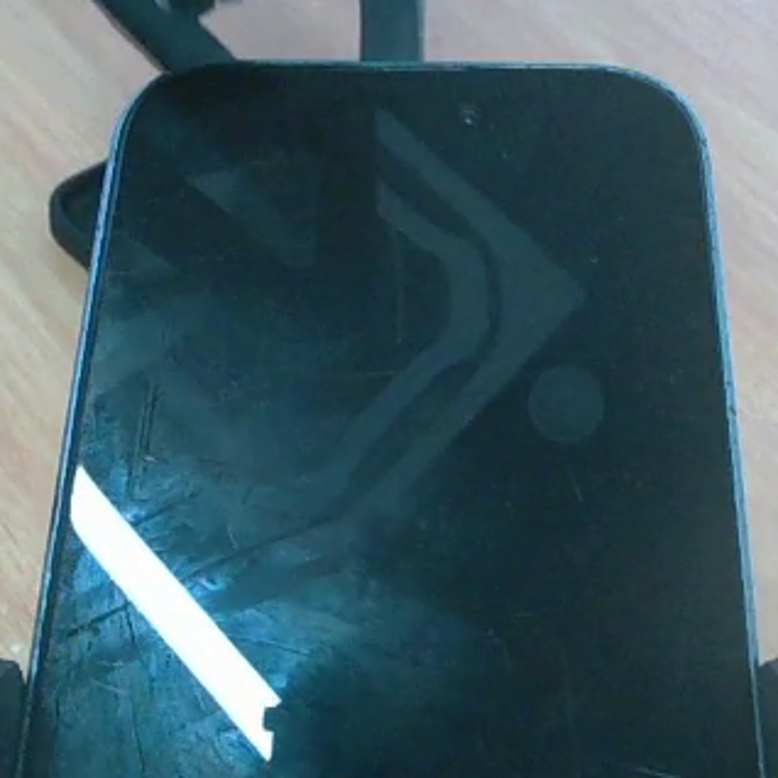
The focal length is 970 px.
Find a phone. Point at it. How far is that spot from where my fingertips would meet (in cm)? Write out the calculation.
Where the fingertips would meet: pixel (383, 718), depth ≈ 9.5 cm
Phone: pixel (392, 654), depth ≈ 8.8 cm
Ahead = object depth - fingertip depth = 8.8 - 9.5 = -0.7 cm
Right of the fingertips ≈ 0.1 cm
Down from the fingertips ≈ -0.9 cm
Distance = √(ahead² + right² + down²) = √((-0.7)² + 0.1² + (-0.9)²) = 1.1 cm
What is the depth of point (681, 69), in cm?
43.7
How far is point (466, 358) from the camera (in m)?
0.096
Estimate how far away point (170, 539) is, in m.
0.091
